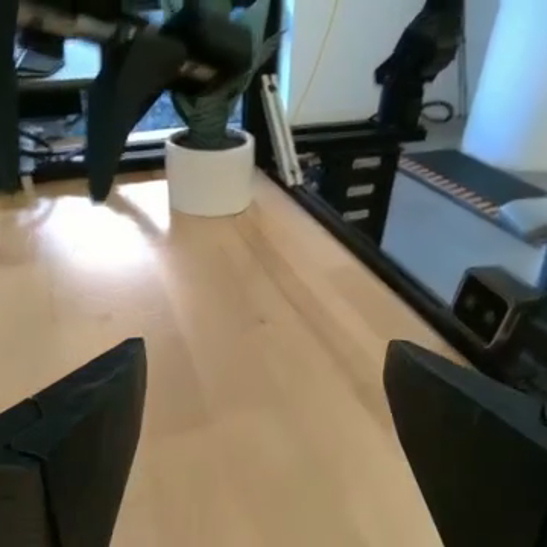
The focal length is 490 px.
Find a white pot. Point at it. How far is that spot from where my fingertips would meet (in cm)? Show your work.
Where the fingertips would meet: pixel (259, 364), depth ≈ 11.0 cm
White pot: pixel (207, 173), depth ≈ 51.4 cm
Ahead = object depth - fingertip depth = 51.4 - 11.0 = 40.4 cm
Right of the fingertips ≈ -1.7 cm
Down from the fingertips ≈ -12.8 cm
Straight-line distance = √(ahead² + right² + down²) = √(40.4² + (-1.7)² + (-12.8)²) = 42.4 cm
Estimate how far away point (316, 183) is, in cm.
74.2
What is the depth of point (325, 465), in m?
0.275
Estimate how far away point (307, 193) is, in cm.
59.3
